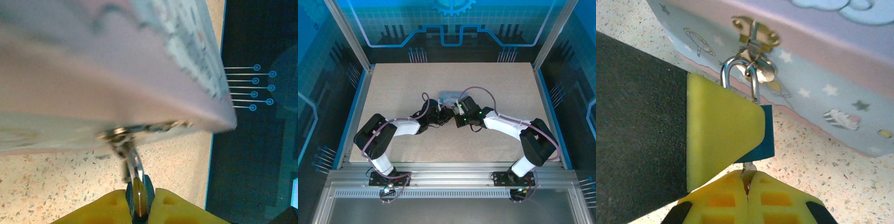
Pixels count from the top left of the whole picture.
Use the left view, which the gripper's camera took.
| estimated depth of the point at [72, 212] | 0.069 meters |
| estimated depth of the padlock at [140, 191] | 0.078 meters |
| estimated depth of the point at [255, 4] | 0.647 meters |
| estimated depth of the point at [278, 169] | 0.587 meters |
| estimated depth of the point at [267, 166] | 0.600 meters |
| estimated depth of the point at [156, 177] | 0.309 meters |
